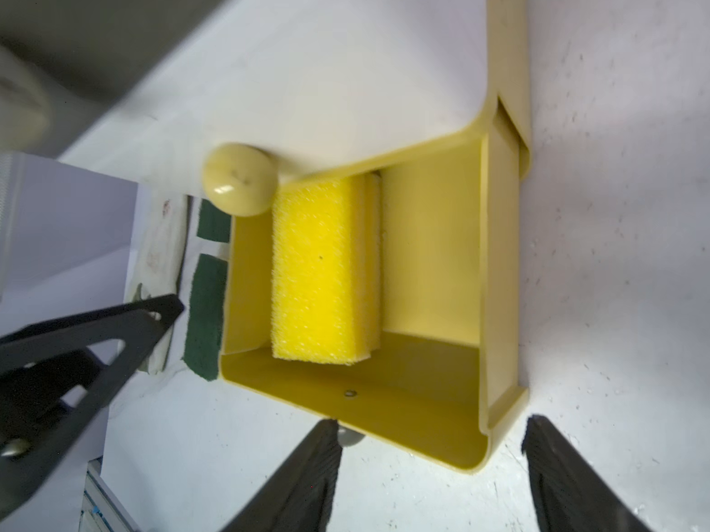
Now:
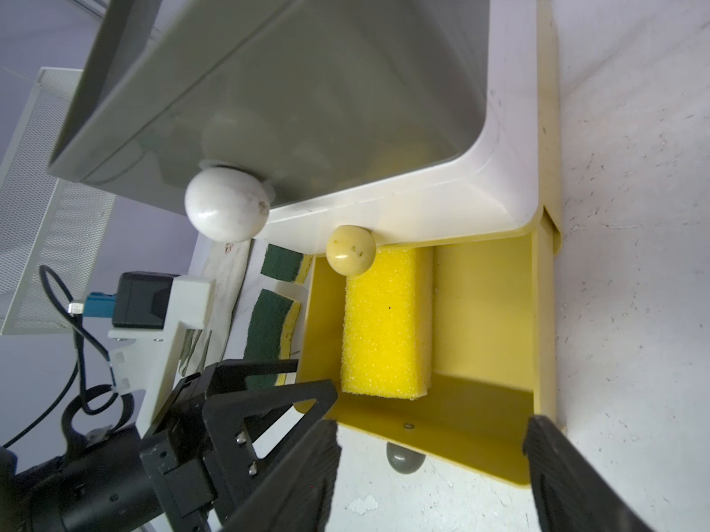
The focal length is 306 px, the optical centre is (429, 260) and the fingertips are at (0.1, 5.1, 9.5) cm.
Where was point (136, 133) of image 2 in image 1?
out of view
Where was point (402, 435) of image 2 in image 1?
[340, 408]
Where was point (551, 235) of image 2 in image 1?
[516, 150]
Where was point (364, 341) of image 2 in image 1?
[294, 298]
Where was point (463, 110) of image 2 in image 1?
out of view
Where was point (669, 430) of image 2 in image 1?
[661, 379]
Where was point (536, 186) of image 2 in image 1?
[484, 64]
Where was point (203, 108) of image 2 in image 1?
out of view
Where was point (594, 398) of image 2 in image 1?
[570, 347]
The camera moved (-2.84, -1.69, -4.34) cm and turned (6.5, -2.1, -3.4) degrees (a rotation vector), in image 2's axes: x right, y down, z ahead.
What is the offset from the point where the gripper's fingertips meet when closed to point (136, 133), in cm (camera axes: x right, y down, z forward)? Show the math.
Same point in image 1: out of view, so can't triangulate
Depth ≈ 10.2 cm
Right of the camera ≈ -9.8 cm
Down from the camera ≈ -3.9 cm
Offset = (right, down, depth) − fingertips = (-9.8, -3.9, 10.2) − (0.1, 5.1, 9.5) = (-9.9, -9.0, 0.7) cm
Is that point where the fingertips would close? no
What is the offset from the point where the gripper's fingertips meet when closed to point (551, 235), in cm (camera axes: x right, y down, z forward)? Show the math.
Same point in image 1: (516, 150)
Lens distortion: small, but non-square pixels can throw off triangulation
Depth ≈ 20.6 cm
Right of the camera = (x − centre x) × depth ÷ focal length = (551 − 429) × 20.6 ÷ 306 = 8.2 cm
Down from the camera = (y − centre y) × depth ÷ focal length = (235 − 260) × 20.6 ÷ 306 = -1.7 cm
Offset = (right, down, depth) − fingertips = (8.2, -1.7, 20.6) − (0.1, 5.1, 9.5) = (8.1, -6.8, 11.1) cm
Is that point where the fingertips would close? no
